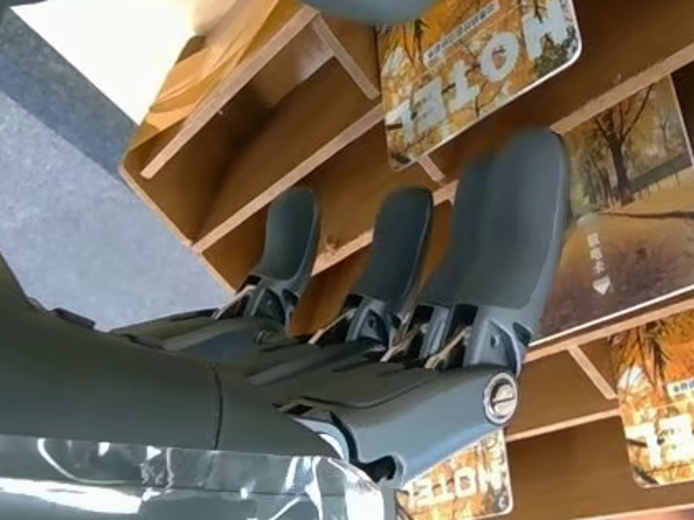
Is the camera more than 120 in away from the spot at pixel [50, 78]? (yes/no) no
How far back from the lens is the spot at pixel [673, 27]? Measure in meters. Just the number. 0.138
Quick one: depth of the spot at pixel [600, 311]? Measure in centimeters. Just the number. 15.9
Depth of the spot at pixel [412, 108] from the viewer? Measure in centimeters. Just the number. 17.0
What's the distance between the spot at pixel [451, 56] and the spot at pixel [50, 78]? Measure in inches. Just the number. 60.0
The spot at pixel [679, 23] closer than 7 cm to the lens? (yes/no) no
